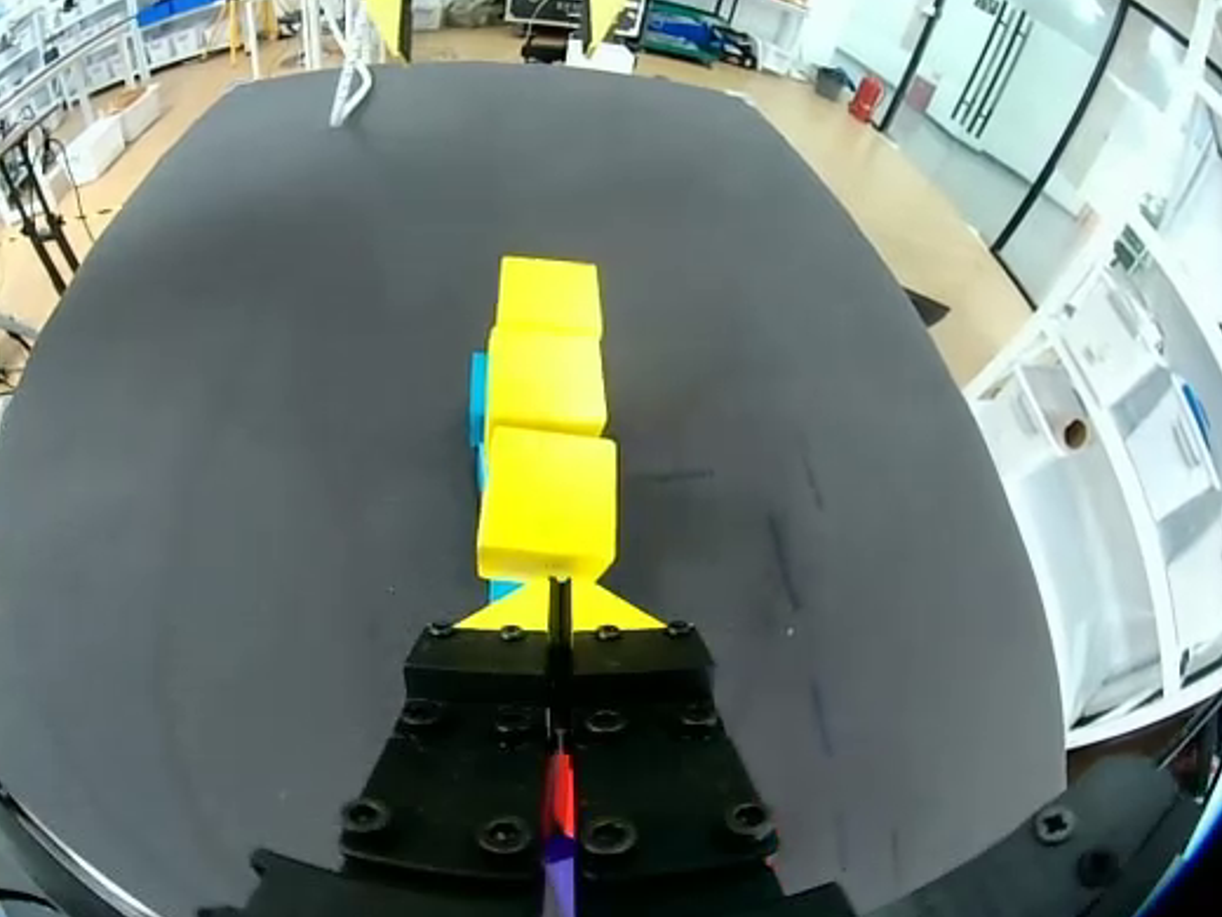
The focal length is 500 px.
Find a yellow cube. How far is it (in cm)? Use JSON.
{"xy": [551, 492], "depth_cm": 11.2}
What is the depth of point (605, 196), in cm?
33.9
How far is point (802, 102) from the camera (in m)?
3.223
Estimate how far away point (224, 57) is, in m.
2.520
